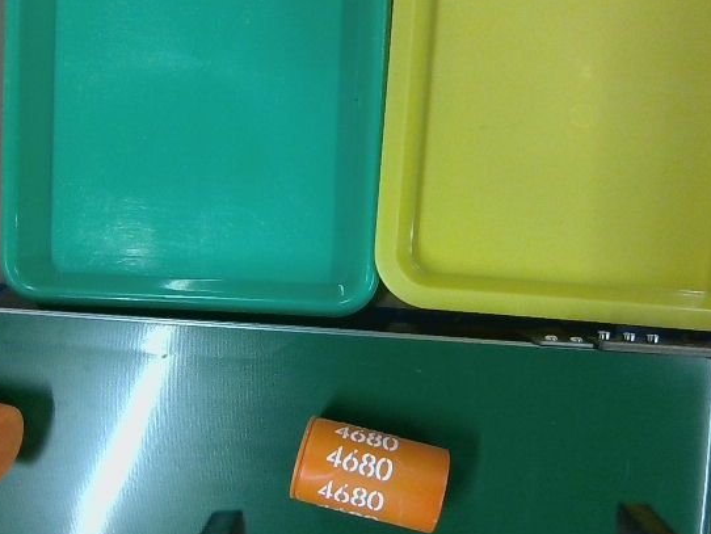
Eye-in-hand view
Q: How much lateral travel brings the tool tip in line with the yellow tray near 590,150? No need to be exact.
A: Estimate: 13cm right.
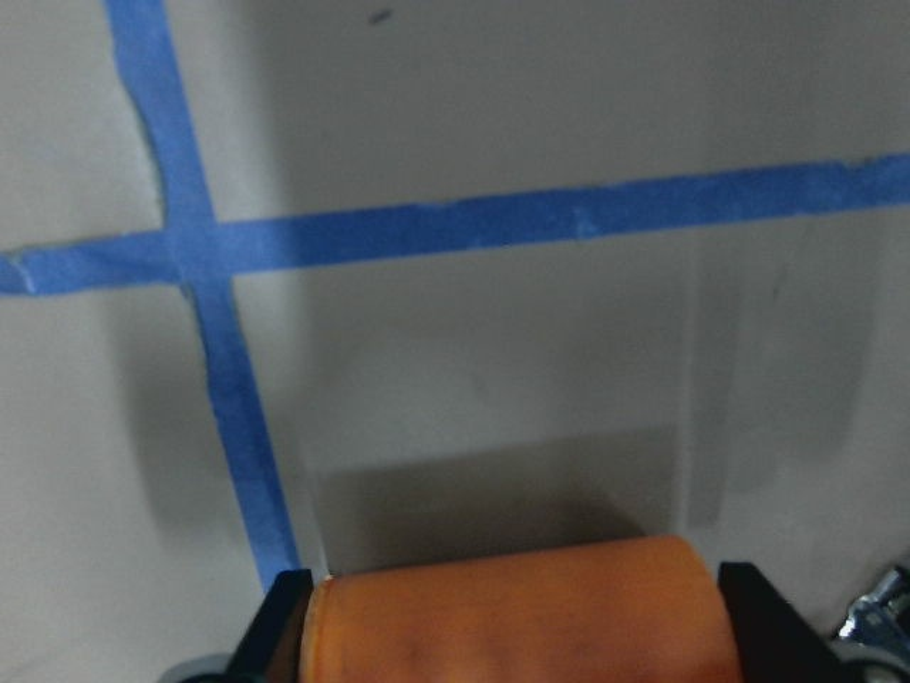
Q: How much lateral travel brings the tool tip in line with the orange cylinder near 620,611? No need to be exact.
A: Estimate: 2cm right.
